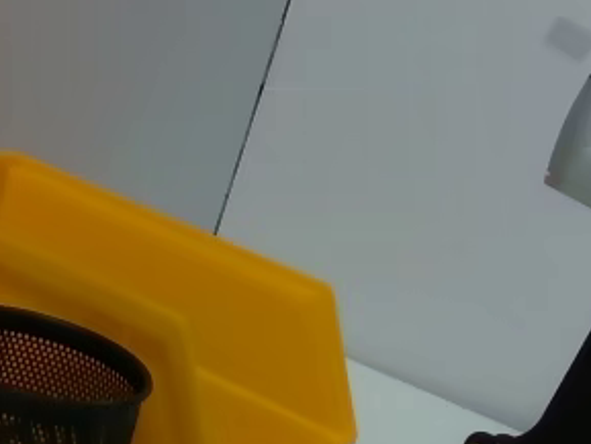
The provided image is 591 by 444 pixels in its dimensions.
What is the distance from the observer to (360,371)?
888 millimetres

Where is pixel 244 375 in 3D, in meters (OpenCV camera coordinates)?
(-0.023, 0.069, 0.556)

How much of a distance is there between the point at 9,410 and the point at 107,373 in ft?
0.222

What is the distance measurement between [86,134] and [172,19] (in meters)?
0.095

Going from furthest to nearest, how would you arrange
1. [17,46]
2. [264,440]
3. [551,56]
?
[551,56]
[17,46]
[264,440]

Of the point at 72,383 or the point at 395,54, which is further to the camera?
the point at 395,54

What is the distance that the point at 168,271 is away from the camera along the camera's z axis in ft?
1.873

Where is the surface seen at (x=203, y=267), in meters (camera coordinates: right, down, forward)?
(-0.042, 0.020, 0.565)

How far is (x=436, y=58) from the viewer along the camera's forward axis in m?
0.872

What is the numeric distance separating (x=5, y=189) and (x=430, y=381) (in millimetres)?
400

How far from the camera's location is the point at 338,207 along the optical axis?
35.53 inches

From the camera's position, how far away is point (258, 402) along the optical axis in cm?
55.0

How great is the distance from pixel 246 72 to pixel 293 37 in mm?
46

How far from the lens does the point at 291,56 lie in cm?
90.2

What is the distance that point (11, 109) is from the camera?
2.079 ft

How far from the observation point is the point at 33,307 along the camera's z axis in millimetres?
454

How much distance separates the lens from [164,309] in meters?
0.430

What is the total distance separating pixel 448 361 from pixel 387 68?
212 millimetres

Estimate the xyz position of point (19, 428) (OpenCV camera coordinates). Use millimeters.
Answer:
(-82, 61, 364)

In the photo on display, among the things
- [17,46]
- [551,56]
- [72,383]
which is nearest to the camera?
[72,383]

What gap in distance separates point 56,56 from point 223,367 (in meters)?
0.201

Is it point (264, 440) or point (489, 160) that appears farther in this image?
point (489, 160)
